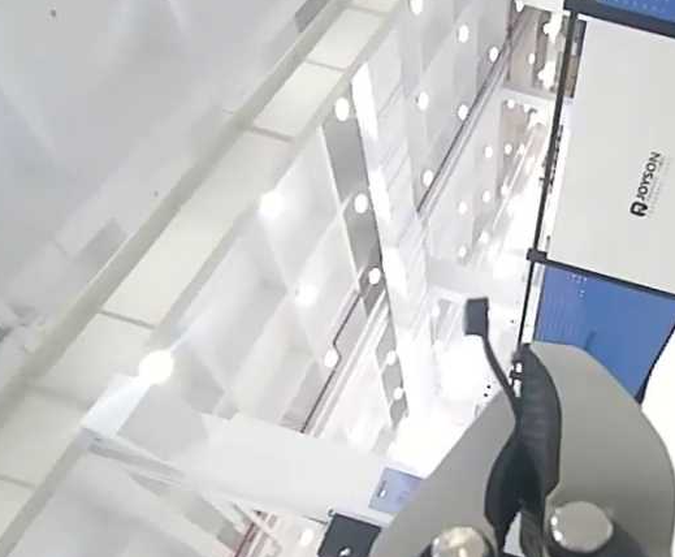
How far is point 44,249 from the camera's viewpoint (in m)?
6.069

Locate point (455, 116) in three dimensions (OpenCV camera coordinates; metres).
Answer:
(1.665, -2.124, 8.166)

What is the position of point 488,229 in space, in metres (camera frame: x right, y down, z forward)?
(2.072, -0.682, 7.897)

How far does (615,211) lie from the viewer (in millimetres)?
2499

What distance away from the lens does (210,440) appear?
18.368 ft

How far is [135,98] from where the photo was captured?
6395 mm

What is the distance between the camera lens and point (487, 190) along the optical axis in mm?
7956

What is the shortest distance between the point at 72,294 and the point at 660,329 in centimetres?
525.5

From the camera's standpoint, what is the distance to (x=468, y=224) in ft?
26.200

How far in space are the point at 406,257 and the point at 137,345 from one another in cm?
350.6

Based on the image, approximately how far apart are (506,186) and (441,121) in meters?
1.189

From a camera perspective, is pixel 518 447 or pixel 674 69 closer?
pixel 518 447

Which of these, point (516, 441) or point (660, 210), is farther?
point (660, 210)

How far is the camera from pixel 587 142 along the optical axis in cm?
237.9

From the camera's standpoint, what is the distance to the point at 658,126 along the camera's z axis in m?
2.187

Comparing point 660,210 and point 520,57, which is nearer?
point 660,210

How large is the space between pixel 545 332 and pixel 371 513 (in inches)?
93.87
